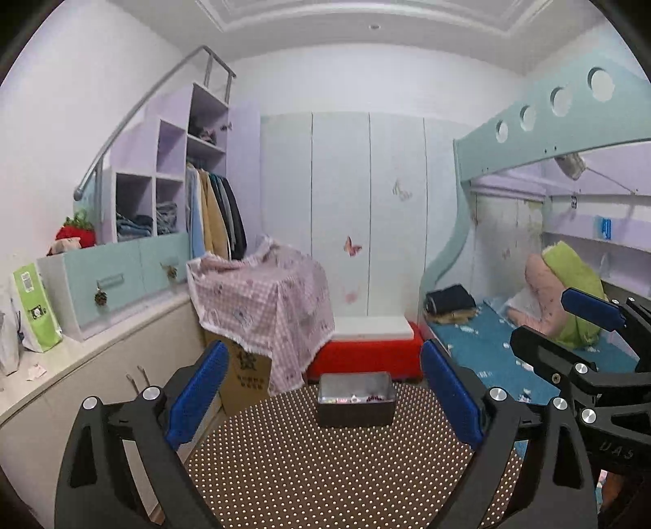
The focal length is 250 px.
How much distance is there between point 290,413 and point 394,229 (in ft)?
4.778

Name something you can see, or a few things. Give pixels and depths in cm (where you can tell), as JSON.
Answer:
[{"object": "jewelry box", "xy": [356, 399]}, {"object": "dotted tabletop", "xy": [326, 468], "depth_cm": 31.7}, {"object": "bunk bed", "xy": [541, 134]}]

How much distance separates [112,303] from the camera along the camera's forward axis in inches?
26.54

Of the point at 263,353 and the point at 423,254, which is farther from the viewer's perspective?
the point at 423,254

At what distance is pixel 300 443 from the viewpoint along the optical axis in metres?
0.375

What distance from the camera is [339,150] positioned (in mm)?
1594

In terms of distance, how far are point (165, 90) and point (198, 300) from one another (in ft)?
5.119

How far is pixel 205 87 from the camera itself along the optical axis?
1.095 m

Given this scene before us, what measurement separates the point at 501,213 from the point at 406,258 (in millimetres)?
866

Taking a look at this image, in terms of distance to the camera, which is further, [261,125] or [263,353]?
[261,125]

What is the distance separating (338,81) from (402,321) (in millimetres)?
1821

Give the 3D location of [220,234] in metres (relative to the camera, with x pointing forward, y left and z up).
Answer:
(1.335, 0.603, 0.220)

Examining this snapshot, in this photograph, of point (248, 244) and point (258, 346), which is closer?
point (258, 346)

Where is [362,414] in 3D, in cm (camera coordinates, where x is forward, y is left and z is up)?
(40.4, -6.6, -25.8)

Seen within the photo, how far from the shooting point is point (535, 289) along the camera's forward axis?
3.833 ft

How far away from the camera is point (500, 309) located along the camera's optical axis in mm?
1490

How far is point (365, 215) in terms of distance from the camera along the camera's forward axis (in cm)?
167.4

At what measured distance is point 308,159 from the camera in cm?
162.0
